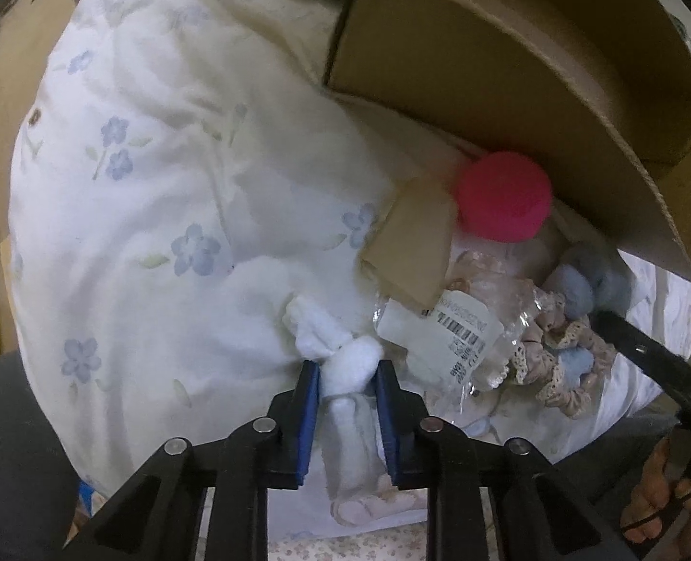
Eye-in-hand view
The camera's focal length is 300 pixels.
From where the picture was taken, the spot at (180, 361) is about 105 mm away.
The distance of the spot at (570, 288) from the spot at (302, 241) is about 142 mm.
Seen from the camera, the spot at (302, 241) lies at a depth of 117 mm.
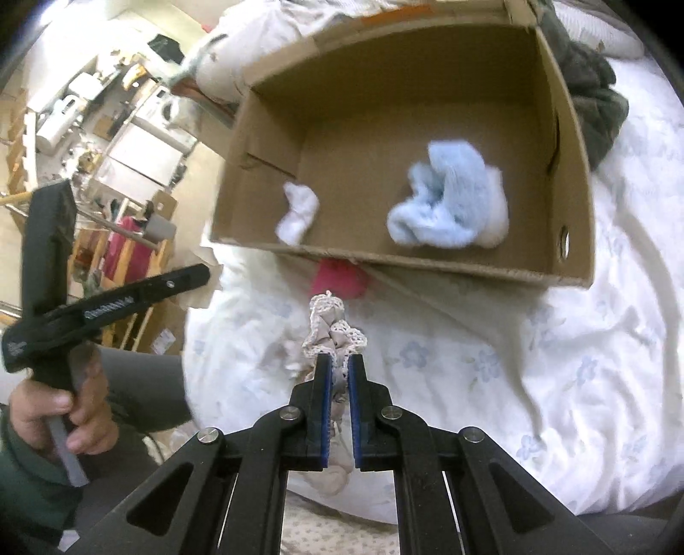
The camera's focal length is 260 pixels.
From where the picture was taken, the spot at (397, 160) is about 227 mm away.
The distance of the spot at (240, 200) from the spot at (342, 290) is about 139 mm.
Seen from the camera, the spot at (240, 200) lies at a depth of 238 mm.
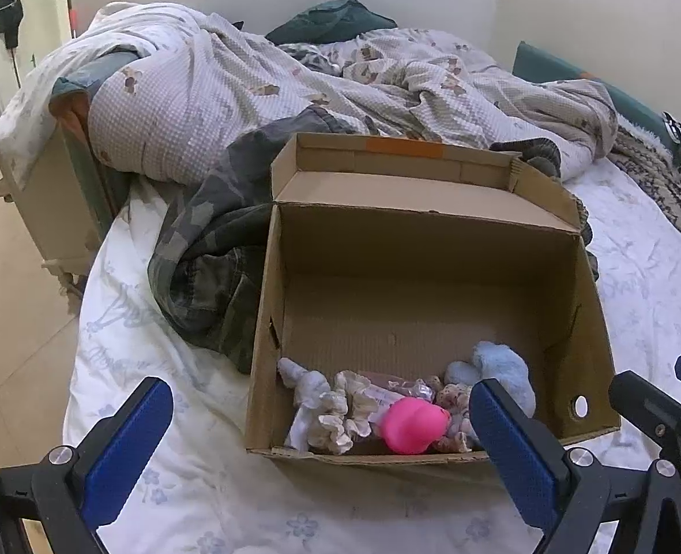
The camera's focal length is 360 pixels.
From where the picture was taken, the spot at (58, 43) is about 1060 mm away.
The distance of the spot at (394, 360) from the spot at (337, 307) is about 75 mm.
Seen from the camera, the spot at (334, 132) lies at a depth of 449 mm.
